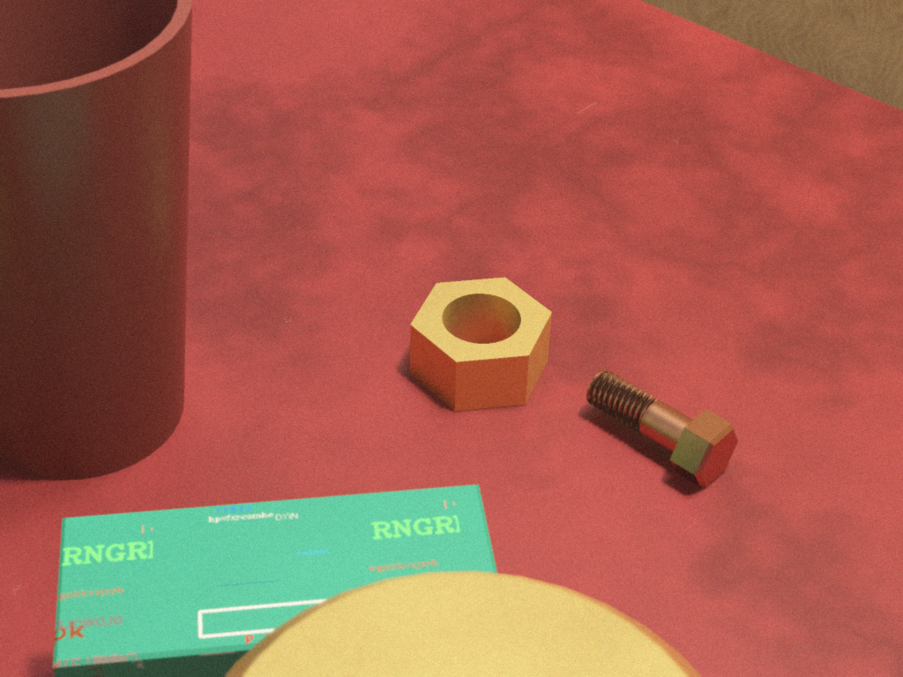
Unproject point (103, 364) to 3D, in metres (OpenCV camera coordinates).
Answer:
(-0.079, 0.006, 0.368)

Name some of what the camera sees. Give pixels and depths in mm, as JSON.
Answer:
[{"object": "nut", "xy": [480, 322], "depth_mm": 431}, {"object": "bolt", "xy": [668, 427], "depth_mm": 395}]

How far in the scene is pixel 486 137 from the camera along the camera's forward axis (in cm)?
51.2

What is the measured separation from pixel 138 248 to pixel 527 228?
0.503 ft

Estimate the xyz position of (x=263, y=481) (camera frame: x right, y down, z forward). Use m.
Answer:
(-0.046, 0.035, 0.394)

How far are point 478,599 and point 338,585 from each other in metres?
0.090

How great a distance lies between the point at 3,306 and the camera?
1.149ft

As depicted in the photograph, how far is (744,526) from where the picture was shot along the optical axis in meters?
0.386

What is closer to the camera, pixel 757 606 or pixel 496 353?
pixel 757 606

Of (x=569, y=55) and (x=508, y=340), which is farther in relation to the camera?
(x=569, y=55)

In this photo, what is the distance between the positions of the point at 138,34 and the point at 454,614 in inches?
7.80

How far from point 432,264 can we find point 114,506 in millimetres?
123

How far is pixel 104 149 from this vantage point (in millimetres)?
328

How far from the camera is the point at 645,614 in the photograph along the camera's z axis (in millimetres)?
364

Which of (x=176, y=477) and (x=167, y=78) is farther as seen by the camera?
(x=176, y=477)

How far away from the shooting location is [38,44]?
1.246ft

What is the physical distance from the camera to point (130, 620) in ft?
0.987

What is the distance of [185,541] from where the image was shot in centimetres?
31.6
